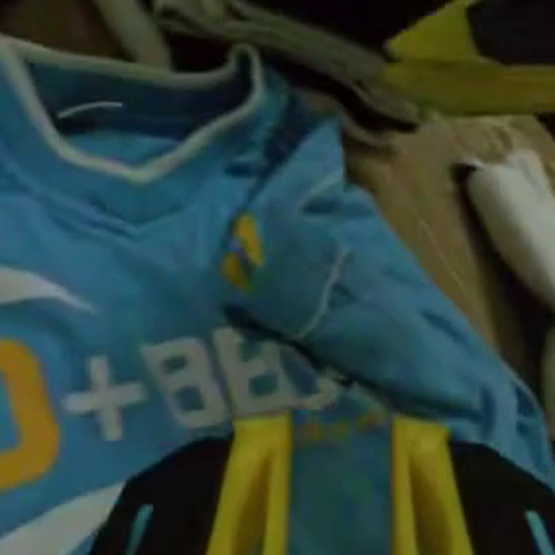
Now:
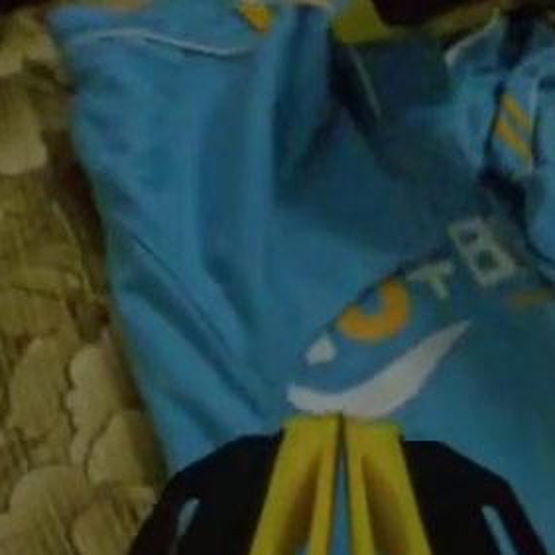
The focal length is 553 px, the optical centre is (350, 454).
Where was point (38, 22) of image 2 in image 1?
out of view
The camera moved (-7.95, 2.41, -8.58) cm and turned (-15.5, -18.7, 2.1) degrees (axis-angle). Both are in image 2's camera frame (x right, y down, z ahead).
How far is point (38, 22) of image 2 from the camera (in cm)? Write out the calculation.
Match in image 1: out of view, so can't triangulate
Depth ≈ 26.7 cm
